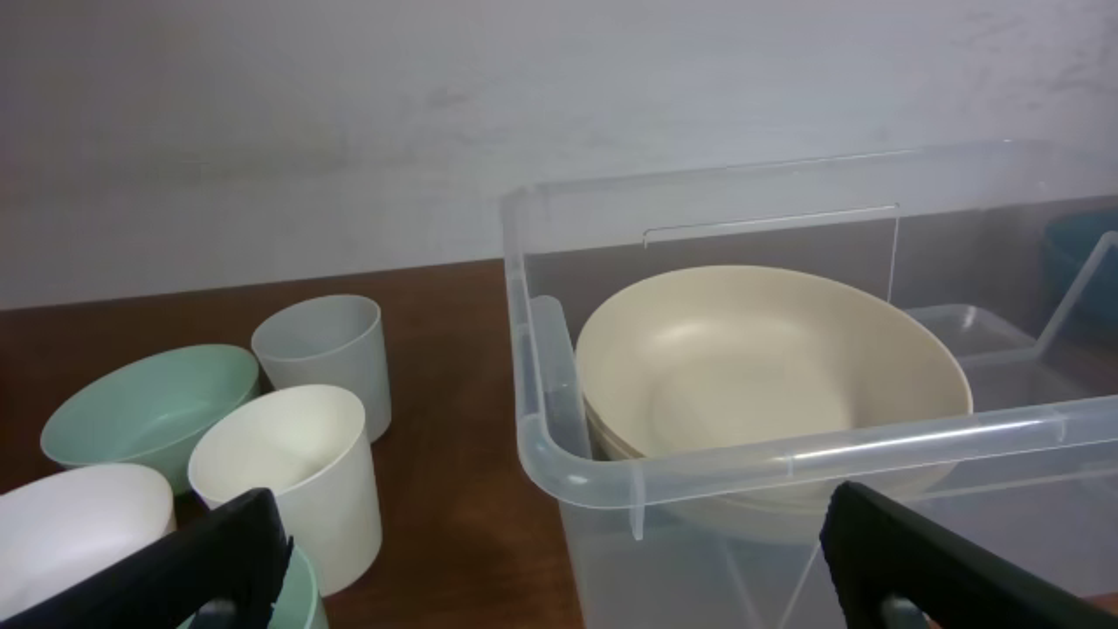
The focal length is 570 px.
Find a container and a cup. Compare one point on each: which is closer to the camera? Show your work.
Container: pixel (914, 224), depth ≈ 41.9 cm
Cup: pixel (336, 331), depth ≈ 37.5 cm
Compare the depths: 37.5 < 41.9
Closer: cup
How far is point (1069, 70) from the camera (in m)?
0.588
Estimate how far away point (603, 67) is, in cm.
53.7
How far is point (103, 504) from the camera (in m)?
0.296
